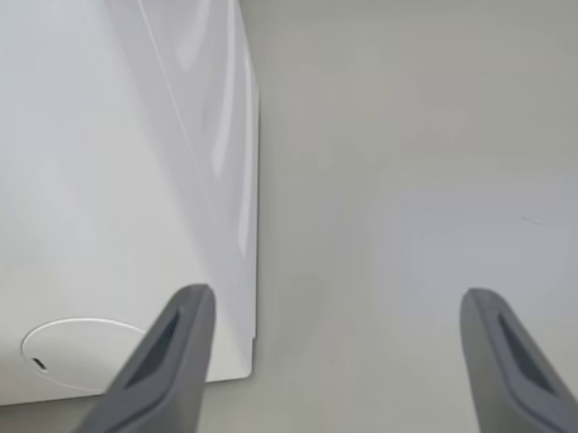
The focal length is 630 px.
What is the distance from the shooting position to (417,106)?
0.71 metres

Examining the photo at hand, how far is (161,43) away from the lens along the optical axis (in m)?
0.34

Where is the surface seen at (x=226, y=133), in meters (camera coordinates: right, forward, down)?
(-0.049, 0.487, -0.065)

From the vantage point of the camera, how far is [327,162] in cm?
66.4

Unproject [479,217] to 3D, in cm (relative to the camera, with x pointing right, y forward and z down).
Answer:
(18.1, 58.3, 0.1)

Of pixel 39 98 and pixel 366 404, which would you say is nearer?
pixel 39 98

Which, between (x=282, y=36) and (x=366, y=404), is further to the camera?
(x=282, y=36)

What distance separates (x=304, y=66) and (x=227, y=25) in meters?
0.26

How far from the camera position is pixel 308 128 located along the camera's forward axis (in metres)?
0.71

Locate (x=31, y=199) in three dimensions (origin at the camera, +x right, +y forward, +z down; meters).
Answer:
(-0.138, 0.337, -0.009)

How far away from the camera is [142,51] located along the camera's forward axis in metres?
0.30

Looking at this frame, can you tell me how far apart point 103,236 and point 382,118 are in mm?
421

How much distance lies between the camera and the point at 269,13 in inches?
35.66

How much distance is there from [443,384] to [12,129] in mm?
351

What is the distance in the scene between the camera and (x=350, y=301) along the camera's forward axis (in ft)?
1.78

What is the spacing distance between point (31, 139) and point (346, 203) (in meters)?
0.36

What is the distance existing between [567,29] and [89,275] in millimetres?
664

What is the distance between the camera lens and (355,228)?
59.9 cm

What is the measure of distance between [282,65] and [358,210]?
0.28 m

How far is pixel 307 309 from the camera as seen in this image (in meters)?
0.54

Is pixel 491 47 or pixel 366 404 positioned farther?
pixel 491 47

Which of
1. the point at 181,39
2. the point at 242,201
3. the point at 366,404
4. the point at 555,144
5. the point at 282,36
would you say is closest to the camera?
the point at 181,39

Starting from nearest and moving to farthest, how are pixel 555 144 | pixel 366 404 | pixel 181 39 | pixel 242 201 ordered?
1. pixel 181 39
2. pixel 366 404
3. pixel 242 201
4. pixel 555 144
